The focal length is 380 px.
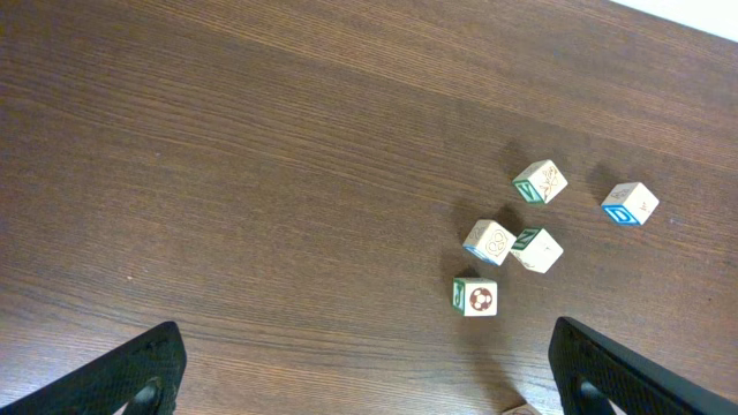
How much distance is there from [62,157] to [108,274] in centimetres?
10.6

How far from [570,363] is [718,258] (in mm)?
475

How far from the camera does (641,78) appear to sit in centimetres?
40.5

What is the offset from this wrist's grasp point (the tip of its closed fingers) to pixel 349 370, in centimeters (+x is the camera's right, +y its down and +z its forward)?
(-1.7, 11.5, 24.8)

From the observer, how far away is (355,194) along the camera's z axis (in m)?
0.350

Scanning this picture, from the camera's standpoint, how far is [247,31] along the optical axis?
339 mm

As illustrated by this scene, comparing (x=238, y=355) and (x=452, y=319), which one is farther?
(x=452, y=319)

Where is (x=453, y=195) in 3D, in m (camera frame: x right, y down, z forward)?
(0.082, -0.013, 0.365)

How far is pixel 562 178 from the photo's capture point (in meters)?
0.350

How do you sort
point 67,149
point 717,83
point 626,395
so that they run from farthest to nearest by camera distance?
point 717,83
point 67,149
point 626,395

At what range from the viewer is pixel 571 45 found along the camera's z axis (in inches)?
15.45

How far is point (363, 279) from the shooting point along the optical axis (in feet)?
1.143

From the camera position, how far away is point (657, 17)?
41.1cm

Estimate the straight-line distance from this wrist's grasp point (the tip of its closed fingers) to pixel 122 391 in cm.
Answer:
5.3

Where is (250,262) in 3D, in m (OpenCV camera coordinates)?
(-0.106, 0.047, 0.332)

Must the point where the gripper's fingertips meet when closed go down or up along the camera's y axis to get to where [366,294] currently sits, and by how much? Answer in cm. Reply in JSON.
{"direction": "down", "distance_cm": 4.6}

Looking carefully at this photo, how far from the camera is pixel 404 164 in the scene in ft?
1.176

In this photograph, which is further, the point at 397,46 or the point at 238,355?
the point at 397,46

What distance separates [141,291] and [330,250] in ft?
0.539

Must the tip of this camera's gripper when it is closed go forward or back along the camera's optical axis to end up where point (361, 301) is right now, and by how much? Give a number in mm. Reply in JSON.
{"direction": "forward", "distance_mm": 252}

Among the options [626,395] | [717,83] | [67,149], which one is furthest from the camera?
[717,83]

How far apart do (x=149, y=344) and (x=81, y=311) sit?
11.98 inches

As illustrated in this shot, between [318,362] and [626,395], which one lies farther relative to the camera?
[318,362]

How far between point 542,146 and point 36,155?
461 millimetres

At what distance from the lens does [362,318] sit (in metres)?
0.347

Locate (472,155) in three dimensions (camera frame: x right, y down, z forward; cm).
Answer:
(10.1, -5.3, 37.0)

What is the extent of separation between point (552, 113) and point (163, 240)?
15.52 inches
